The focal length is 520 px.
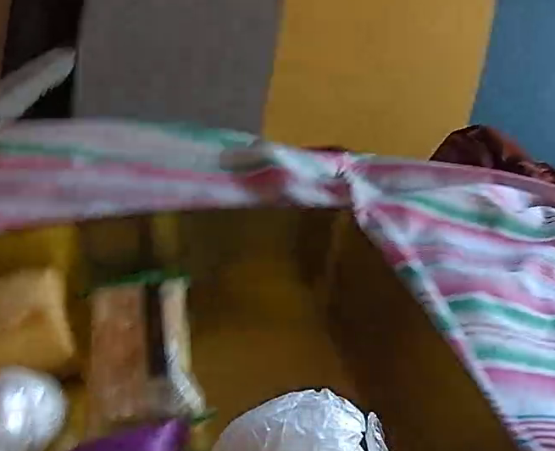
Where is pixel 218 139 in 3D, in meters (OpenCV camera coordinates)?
(-0.056, -0.084, 0.496)

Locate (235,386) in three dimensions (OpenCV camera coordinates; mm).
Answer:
(-21, 79, 248)

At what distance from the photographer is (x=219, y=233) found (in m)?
0.30

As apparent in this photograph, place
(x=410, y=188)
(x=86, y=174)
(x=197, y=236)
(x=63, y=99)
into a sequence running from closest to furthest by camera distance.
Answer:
1. (x=197, y=236)
2. (x=86, y=174)
3. (x=410, y=188)
4. (x=63, y=99)

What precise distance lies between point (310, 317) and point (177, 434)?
5.20 inches

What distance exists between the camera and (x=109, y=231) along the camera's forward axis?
0.919ft

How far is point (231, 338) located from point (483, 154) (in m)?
0.56

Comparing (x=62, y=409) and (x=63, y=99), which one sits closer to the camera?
(x=62, y=409)

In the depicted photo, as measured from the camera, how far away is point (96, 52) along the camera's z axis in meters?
0.94

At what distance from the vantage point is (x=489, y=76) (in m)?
0.93

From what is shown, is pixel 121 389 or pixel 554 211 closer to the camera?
pixel 121 389

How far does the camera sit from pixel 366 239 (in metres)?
0.29

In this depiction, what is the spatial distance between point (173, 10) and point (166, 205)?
25.88 inches

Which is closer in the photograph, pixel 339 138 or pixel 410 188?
pixel 410 188

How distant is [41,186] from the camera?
0.41 meters

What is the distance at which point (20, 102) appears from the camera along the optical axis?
0.73 m

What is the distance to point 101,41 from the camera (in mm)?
928

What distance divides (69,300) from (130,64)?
30.18 inches

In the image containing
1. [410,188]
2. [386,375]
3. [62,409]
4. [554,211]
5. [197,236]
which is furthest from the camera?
[410,188]

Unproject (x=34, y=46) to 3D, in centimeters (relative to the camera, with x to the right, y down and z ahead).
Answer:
(-49.7, -41.1, 97.5)

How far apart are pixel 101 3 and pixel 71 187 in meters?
0.66

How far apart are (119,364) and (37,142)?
0.32m

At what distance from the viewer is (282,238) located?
1.014 feet
